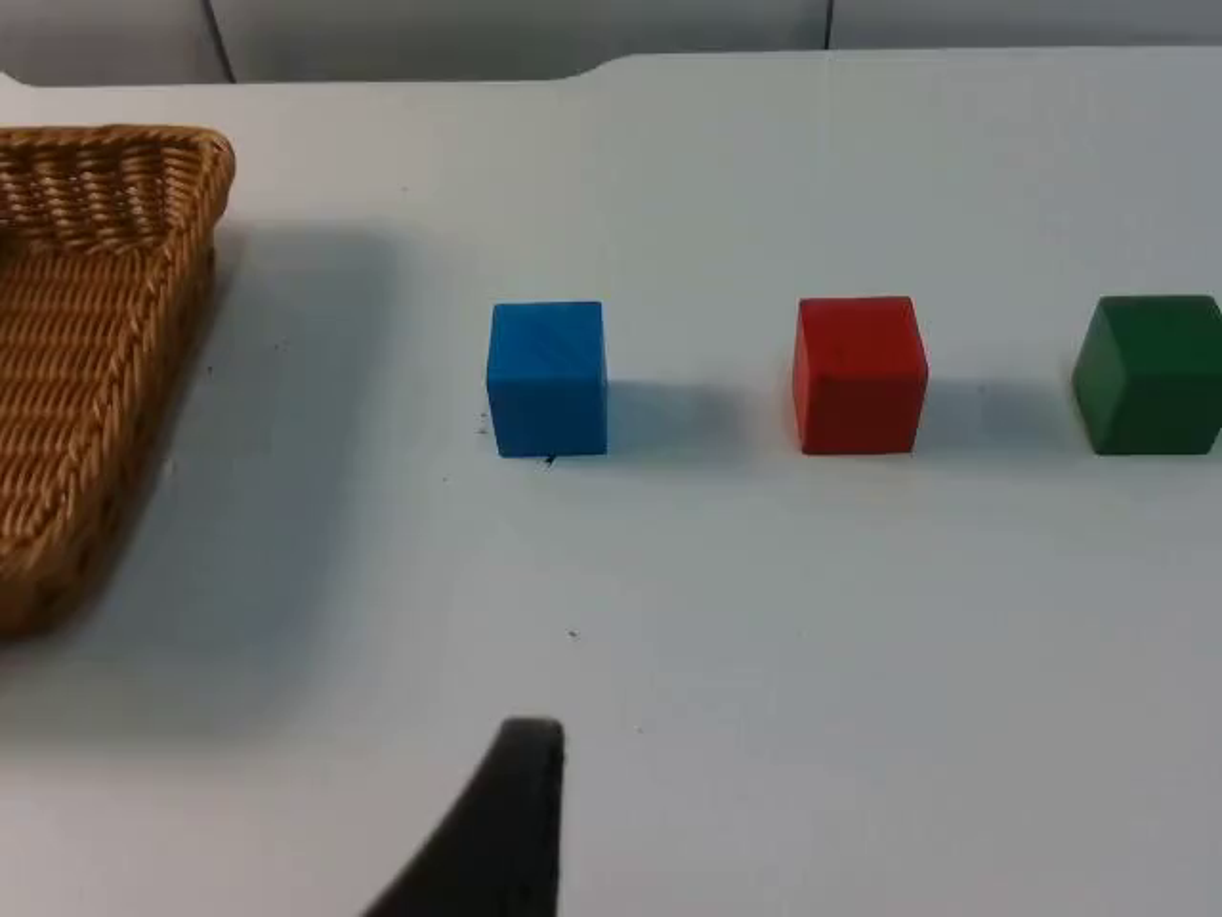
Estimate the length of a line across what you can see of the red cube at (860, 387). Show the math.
Real size: about 6.7 cm
Opposite edges: (860, 298), (860, 453)
Size in pixels = 453 - 298 = 155 px
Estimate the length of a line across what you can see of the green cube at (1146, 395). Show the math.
Real size: about 6.6 cm
Opposite edges: (1146, 297), (1146, 453)
Size in pixels = 453 - 297 = 156 px
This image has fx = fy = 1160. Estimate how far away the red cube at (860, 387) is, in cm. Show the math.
Depth = focal length * real size / size in pixels = 1160 * 6.7 / 155 = 50.1 cm
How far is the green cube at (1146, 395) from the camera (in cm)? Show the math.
Depth = focal length * real size / size in pixels = 1160 * 6.6 / 156 = 49.1 cm
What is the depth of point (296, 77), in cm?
80.8
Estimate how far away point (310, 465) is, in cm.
52.5
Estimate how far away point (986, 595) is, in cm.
46.1
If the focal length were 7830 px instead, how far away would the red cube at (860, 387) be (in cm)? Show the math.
Depth = focal length * real size / size in pixels = 7830 * 6.7 / 155 = 338.5 cm
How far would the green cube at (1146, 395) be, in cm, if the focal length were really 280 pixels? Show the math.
Depth = focal length * real size / size in pixels = 280 * 6.6 / 156 = 11.8 cm
